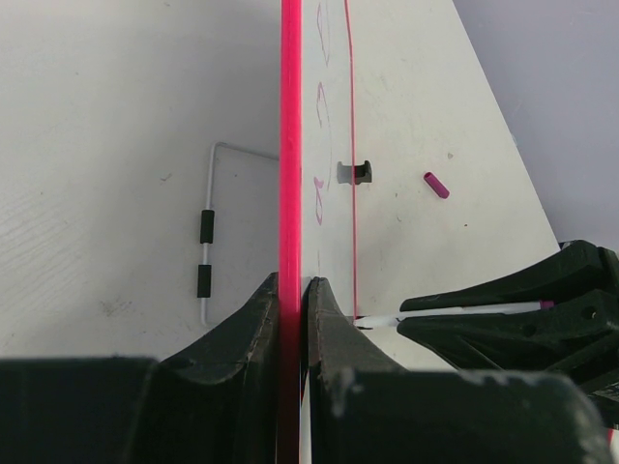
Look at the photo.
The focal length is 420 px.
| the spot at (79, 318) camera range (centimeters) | 27.8 |
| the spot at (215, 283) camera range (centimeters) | 33.9 |
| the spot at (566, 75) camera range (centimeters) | 62.9 |
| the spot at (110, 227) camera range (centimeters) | 29.6 |
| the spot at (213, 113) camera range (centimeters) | 35.6 |
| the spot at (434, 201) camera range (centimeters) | 53.3 |
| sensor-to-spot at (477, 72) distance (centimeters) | 63.4 |
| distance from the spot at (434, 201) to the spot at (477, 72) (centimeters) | 24.8 |
